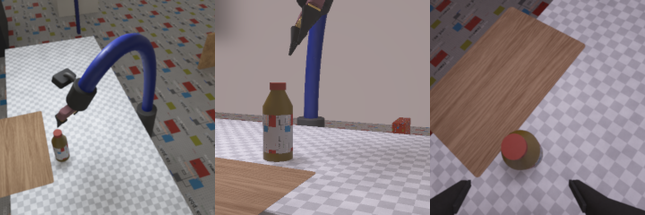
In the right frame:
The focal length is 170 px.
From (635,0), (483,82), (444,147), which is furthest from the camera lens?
(635,0)

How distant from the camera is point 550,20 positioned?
42.2cm

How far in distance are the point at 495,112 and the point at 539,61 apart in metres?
0.152

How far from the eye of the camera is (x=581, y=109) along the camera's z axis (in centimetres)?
34.5

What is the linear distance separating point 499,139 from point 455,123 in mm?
108

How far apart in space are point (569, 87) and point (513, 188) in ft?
0.740

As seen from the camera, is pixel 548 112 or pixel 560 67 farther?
pixel 560 67

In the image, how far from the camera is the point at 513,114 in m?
0.353

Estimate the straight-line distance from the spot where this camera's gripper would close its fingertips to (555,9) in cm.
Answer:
43.5

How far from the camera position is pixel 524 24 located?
42.5cm

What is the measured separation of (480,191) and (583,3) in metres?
0.484

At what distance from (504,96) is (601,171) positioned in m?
0.238

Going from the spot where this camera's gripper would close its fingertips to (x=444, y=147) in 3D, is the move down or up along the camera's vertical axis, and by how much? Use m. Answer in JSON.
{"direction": "down", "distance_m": 0.029}

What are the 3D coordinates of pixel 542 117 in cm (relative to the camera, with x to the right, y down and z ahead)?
(1.0, 2.0, 34.6)

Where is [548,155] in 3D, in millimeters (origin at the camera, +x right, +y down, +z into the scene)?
(19, 91, 322)

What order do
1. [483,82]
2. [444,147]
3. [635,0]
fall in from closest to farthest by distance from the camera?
[444,147] < [483,82] < [635,0]

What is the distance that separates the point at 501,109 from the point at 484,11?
1.233 meters

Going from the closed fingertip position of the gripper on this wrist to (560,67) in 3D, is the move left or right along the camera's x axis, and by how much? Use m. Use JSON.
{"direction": "right", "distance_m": 0.062}

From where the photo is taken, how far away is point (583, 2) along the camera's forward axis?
1.412 feet

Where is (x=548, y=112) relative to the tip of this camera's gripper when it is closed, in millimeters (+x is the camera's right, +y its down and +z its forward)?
(36, -45, 223)

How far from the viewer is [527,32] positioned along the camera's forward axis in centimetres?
41.6

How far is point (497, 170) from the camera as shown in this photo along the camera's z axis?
1.051 ft

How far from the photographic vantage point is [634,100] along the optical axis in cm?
34.2

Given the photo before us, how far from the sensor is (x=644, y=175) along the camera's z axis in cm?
30.1

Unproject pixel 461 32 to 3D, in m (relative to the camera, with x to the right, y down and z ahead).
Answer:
(-0.575, -0.571, 1.241)

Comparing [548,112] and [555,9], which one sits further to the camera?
[555,9]

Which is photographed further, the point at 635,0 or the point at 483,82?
the point at 635,0
